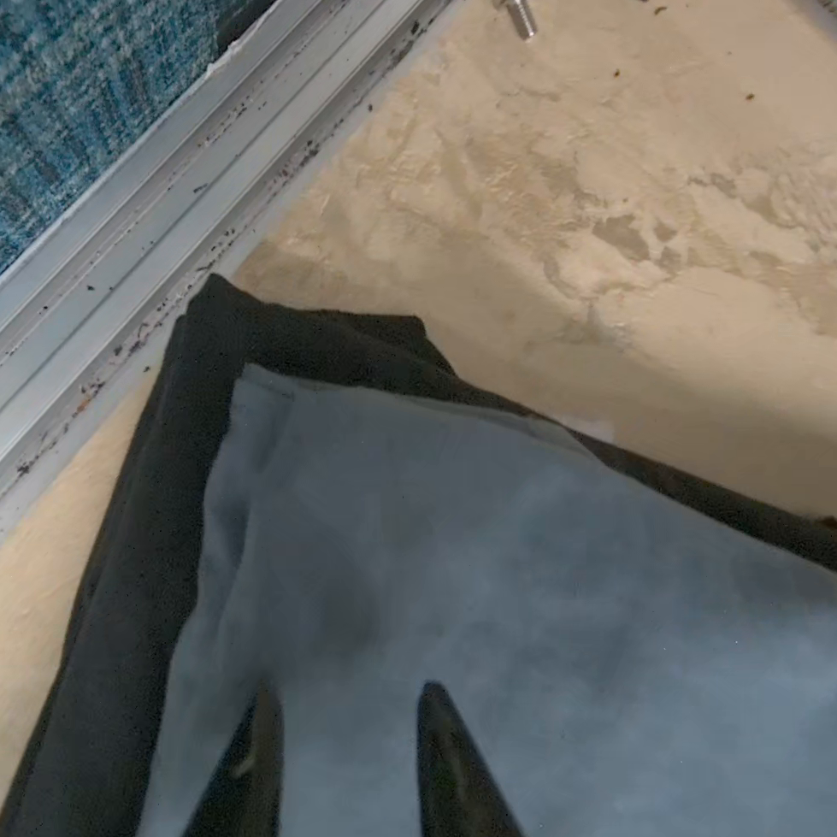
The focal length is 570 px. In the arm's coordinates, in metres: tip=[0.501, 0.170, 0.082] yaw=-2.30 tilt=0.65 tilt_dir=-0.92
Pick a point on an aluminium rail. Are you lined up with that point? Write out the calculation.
Aluminium rail: pixel (6, 463)
Going straight down, the gripper lands at: (311, 624)
Gap right in the image ≈ -0.090 m
Gap up in the image ≈ 0.042 m
Image right, in the arm's axes = (cos(yaw), sin(yaw)) = (cos(-2.30), sin(-2.30)) = (-0.666, -0.746)
Image up, in the arm's axes = (-sin(yaw), cos(yaw)) = (0.746, -0.666)
Move = gap right · image right + gap up · image up = -0.090 · (-0.666, -0.746) + 0.042 · (0.746, -0.666) = (0.091, 0.039) m
New position = tip + move = (0.501, 0.170) + (0.091, 0.039) = (0.592, 0.209) m
Length of the move = √(0.091² + 0.039²) = 0.099 m
Lined up (within 0.02 m)? 0.099 ≥ 0.02, so no
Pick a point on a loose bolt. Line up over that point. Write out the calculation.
Loose bolt: pixel (521, 10)
Going straight down, the gripper lands at: (311, 624)
Gap right in the image ≈ 0.068 m
Gap up in the image ≈ 0.180 m
Image right, in the arm's axes = (cos(yaw), sin(yaw)) = (cos(-2.30), sin(-2.30)) = (-0.666, -0.746)
Image up, in the arm's axes = (-sin(yaw), cos(yaw)) = (0.746, -0.666)
Move = gap right · image right + gap up · image up = 0.068 · (-0.666, -0.746) + 0.180 · (0.746, -0.666) = (0.089, -0.171) m
New position = tip + move = (0.501, 0.170) + (0.089, -0.171) = (0.590, -0.001) m
Length of the move = √(0.089² + (-0.171)²) = 0.193 m
Lined up to begin with (within 0.02 m)? 0.193 ≥ 0.02, so no
